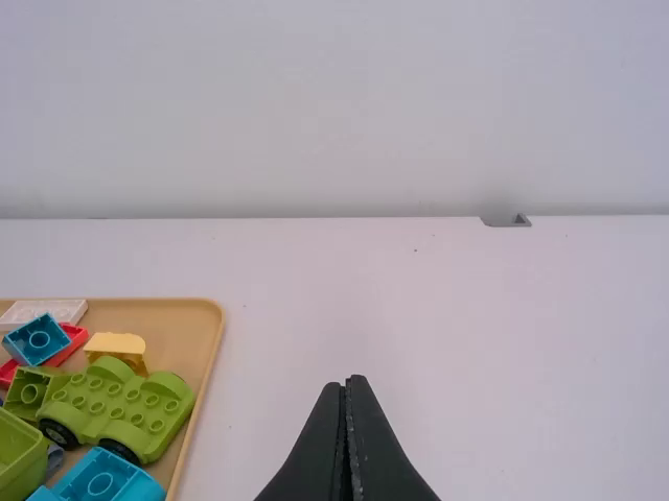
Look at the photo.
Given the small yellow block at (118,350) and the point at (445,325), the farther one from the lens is the point at (445,325).
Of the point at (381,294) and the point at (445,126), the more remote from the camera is the point at (445,126).
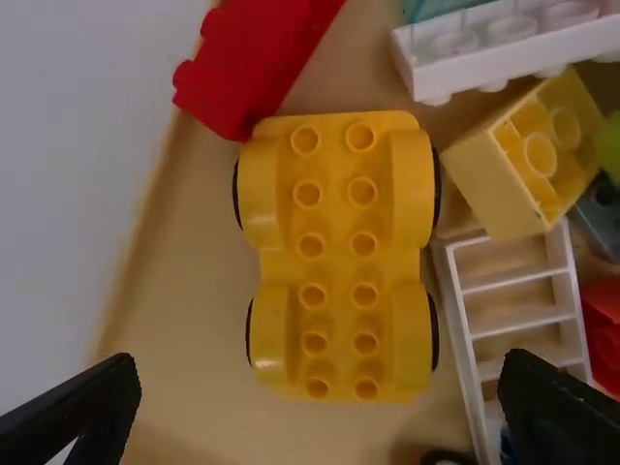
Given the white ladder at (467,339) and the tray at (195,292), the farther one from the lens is the tray.
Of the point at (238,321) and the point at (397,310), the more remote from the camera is the point at (238,321).
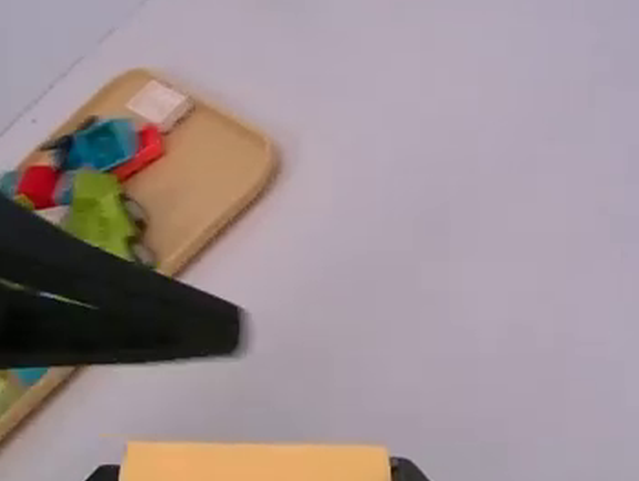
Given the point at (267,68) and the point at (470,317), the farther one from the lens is the point at (267,68).
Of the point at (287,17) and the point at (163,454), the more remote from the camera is the point at (287,17).
